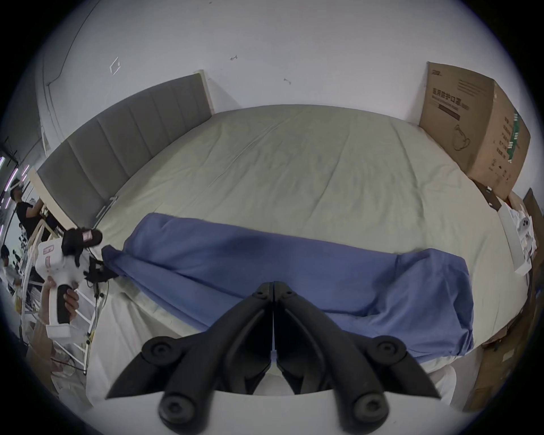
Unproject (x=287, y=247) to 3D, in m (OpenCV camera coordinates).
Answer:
(0.023, 0.043, 0.234)

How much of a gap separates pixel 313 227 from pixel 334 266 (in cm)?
7.7

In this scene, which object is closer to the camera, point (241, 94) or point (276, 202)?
point (276, 202)

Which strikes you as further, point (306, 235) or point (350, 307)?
point (306, 235)

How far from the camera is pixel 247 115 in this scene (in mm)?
775

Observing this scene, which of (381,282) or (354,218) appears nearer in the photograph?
(381,282)

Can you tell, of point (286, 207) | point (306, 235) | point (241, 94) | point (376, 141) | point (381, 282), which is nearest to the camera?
point (381, 282)

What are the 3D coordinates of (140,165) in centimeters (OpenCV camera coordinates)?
(-62.7, -25.1, 57.3)

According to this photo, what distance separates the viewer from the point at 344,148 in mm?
422

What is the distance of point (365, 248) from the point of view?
0.732 ft

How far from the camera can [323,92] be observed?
2.532 ft

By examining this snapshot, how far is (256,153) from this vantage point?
44.4cm

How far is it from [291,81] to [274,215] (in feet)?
3.23

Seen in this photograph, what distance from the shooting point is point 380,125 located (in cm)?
57.0

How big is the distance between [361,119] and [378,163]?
45.3 centimetres

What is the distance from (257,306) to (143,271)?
10.56 inches

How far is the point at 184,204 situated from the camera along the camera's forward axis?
340 mm

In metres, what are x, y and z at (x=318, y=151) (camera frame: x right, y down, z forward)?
(0.129, -0.185, 0.416)

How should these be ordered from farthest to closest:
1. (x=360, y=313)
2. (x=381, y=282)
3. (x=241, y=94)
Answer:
(x=241, y=94)
(x=381, y=282)
(x=360, y=313)

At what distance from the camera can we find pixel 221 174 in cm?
39.7

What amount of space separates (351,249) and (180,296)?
26.2 centimetres

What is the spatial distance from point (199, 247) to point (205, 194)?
0.15 metres

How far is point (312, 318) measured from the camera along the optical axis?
0.06m
